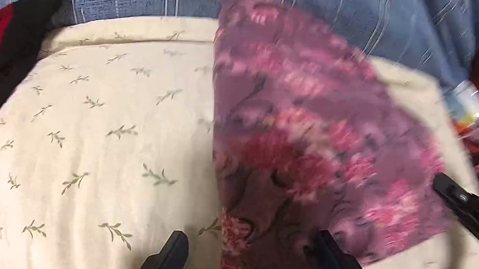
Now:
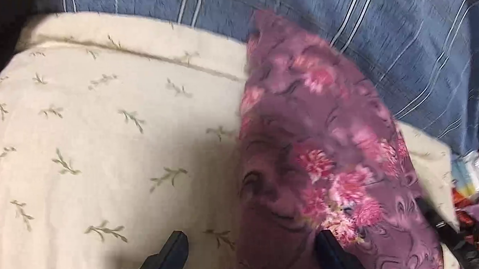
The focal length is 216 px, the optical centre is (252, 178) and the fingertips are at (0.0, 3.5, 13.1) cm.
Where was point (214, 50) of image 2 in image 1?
[195, 26]
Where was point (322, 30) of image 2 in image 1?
out of view
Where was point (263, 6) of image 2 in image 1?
out of view
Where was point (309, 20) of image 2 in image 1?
out of view
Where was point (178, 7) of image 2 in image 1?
[163, 4]
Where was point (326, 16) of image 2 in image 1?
out of view
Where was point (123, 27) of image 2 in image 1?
[125, 25]
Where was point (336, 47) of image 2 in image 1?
[287, 3]
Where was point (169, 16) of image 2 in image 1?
[157, 12]
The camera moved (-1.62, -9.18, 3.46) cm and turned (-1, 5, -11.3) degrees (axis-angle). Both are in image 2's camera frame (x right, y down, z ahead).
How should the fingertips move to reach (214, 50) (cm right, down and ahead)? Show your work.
In image 1: (195, 26)
Lens distortion: too large to triangulate
Estimated depth: about 18.6 cm
Right of the camera: about -3.8 cm
Down from the camera: about -12.9 cm
Offset = (right, down, depth) - fingertips = (-3.8, -12.9, 18.6) - (0.0, 3.5, 13.1) = (-3.8, -16.4, 5.5) cm
Between the fingers? no
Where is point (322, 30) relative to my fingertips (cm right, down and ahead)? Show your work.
In image 1: out of view, so can't triangulate
Estimated depth: about 17.4 cm
Right of the camera: about 7.2 cm
Down from the camera: about -15.2 cm
Offset = (right, down, depth) - fingertips = (7.2, -15.2, 17.4) - (0.0, 3.5, 13.1) = (7.2, -18.7, 4.3) cm
Between the fingers? no
